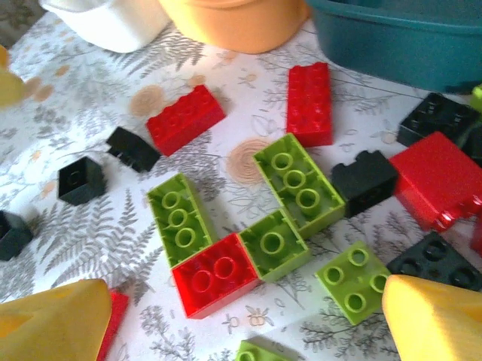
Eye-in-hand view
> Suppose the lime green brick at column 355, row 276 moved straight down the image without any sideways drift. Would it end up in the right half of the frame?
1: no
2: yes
2
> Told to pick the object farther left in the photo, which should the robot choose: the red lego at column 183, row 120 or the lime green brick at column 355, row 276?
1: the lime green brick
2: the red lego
2
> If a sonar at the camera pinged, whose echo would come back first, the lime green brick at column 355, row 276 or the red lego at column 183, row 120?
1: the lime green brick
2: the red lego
1
